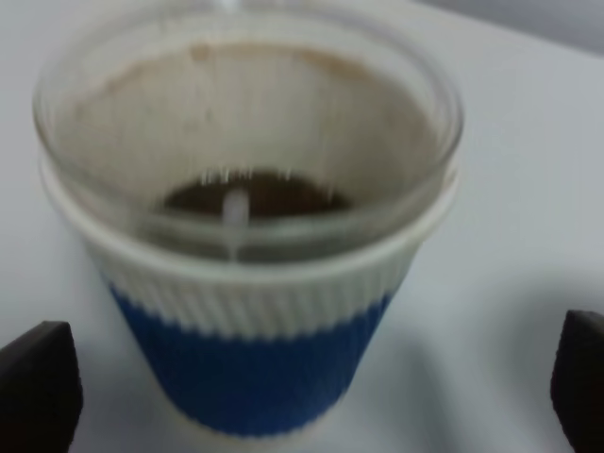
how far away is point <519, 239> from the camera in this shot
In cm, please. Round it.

22

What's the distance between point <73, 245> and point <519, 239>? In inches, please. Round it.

6

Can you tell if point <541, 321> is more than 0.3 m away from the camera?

No.

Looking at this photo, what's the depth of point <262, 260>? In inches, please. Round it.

4

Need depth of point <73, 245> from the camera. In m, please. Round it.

0.20

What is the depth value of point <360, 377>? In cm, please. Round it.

17

